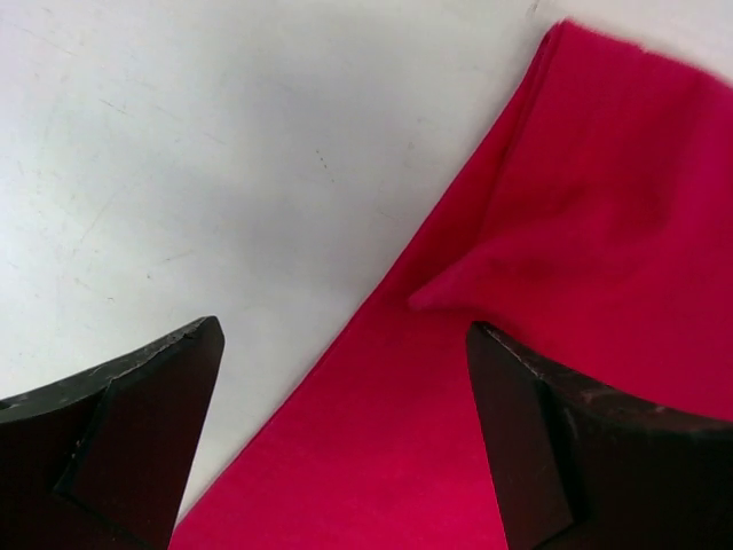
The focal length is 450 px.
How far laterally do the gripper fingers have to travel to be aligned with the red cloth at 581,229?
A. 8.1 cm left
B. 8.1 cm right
B

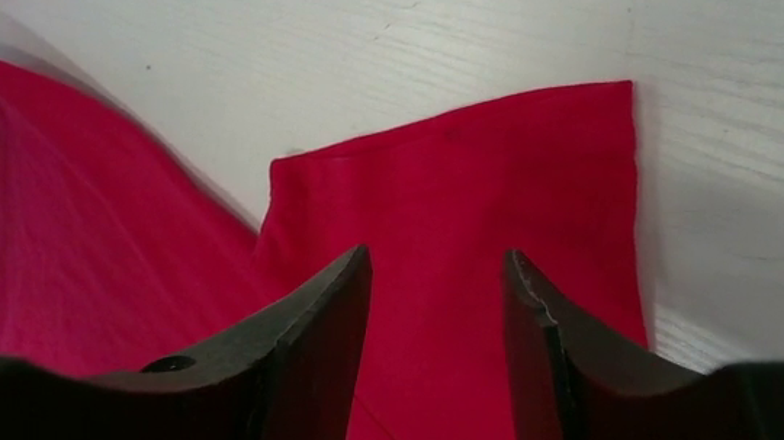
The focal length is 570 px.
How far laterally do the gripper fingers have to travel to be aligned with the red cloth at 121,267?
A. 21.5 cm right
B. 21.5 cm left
B

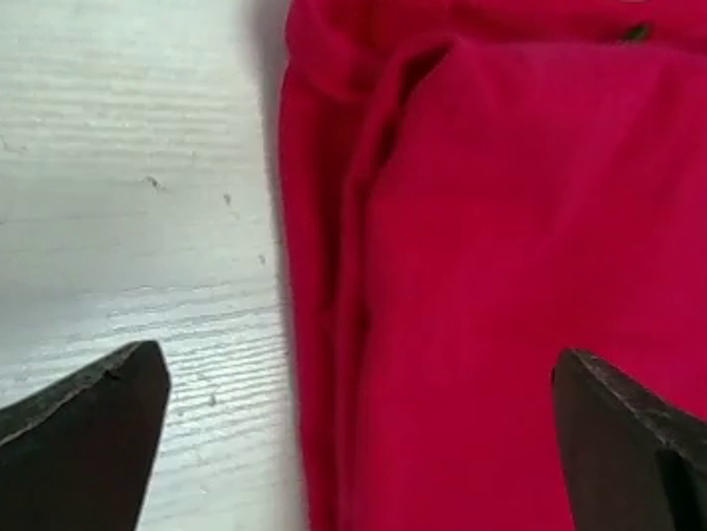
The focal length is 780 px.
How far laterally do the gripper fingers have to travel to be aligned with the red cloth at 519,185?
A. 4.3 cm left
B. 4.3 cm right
B

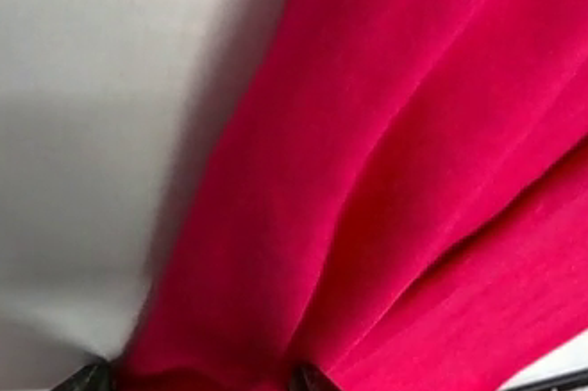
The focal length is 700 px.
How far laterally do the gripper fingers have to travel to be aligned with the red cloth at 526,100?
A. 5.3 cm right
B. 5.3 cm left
A

